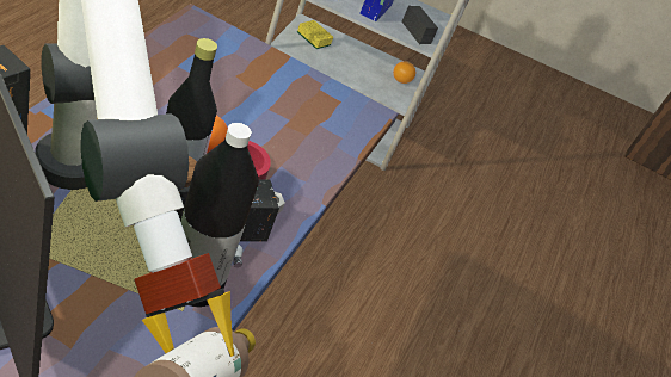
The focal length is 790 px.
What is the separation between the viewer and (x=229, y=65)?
1.64m

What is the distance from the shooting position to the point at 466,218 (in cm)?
285.1

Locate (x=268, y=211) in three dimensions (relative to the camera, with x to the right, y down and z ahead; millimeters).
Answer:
(-107, 37, 1255)

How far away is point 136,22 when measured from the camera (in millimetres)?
904

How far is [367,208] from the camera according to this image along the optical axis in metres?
2.73

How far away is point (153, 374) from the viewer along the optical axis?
0.77 meters

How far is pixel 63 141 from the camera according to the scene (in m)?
1.22

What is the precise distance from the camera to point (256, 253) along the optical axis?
128.4 cm

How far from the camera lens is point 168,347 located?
866 millimetres

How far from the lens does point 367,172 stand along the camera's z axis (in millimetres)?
2871
